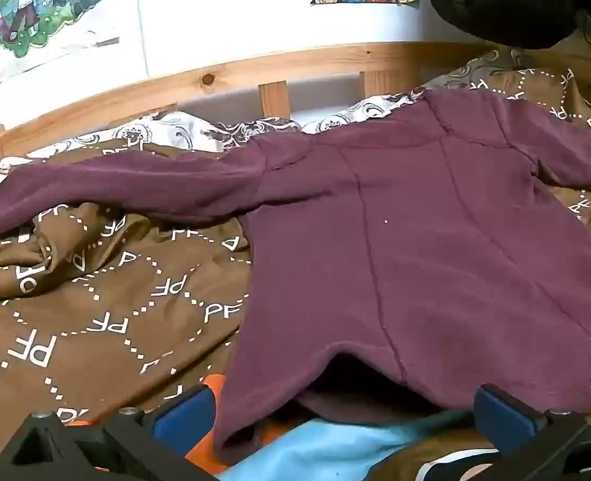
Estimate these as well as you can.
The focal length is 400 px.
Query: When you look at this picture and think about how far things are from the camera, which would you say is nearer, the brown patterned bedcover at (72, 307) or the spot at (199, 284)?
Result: The brown patterned bedcover at (72, 307).
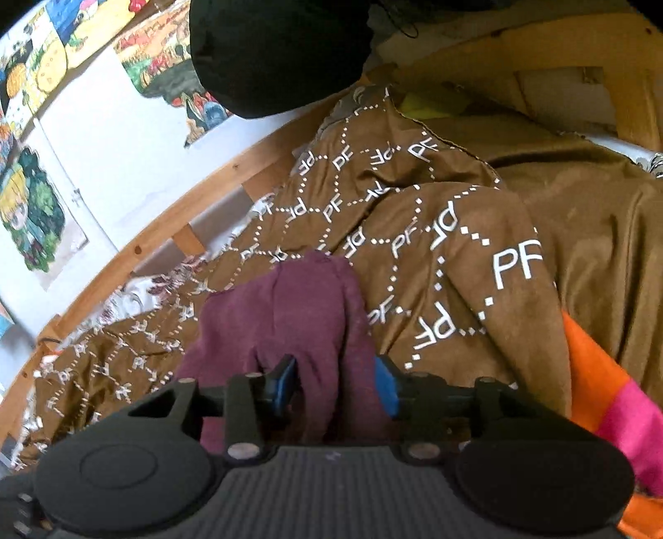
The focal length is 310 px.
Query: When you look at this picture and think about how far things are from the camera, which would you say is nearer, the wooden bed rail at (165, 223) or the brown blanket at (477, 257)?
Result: The brown blanket.
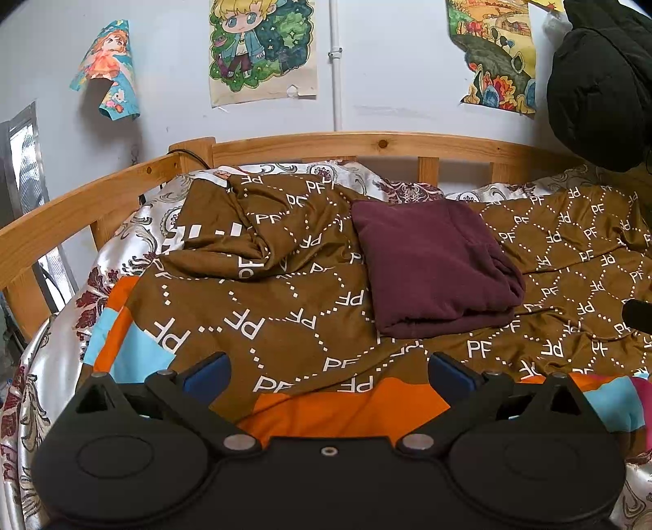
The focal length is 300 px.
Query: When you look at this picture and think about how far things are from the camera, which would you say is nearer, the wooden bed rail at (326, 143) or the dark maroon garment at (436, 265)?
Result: The dark maroon garment.
